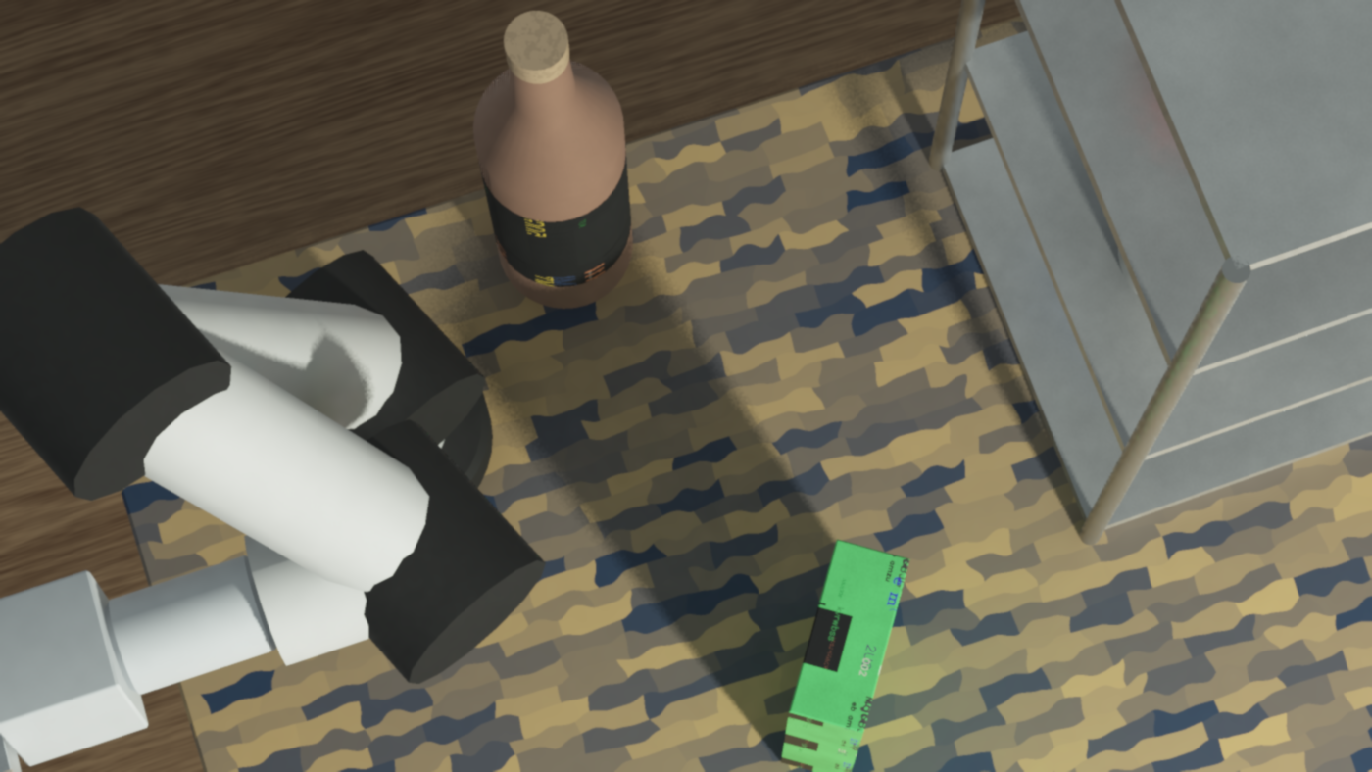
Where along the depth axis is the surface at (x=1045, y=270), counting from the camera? 5.5 ft
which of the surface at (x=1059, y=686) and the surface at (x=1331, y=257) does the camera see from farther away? the surface at (x=1059, y=686)
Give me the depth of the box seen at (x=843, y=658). 4.8 ft
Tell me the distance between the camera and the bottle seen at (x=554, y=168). 4.9 ft
